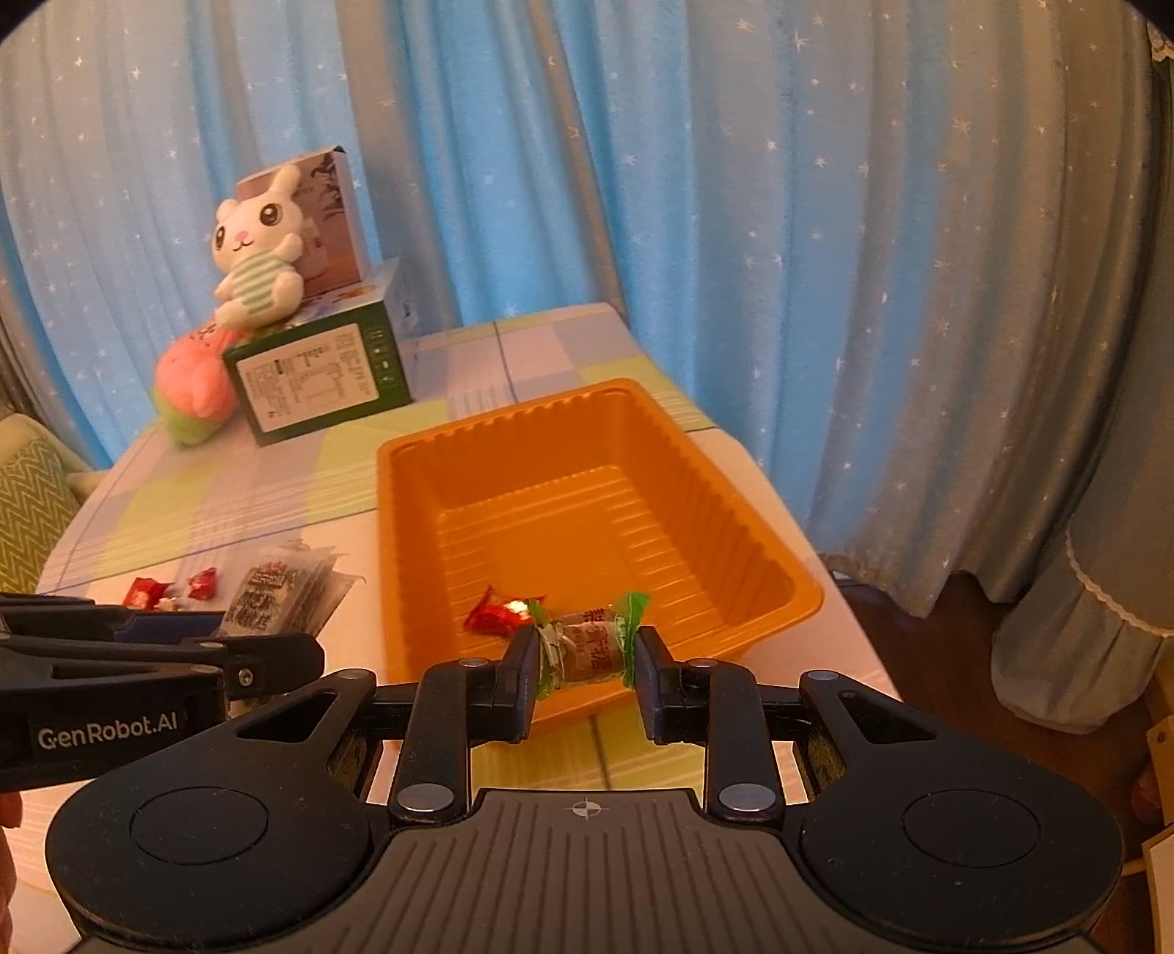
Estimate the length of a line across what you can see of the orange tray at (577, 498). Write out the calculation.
Real span ≈ 22.4 cm
Edges: (379, 539), (757, 512)
Span in the image = √((757 − 379)² + (539 − 512)²) = 379 px
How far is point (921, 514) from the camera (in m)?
1.019
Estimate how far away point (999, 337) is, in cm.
70.6
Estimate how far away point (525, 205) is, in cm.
77.2
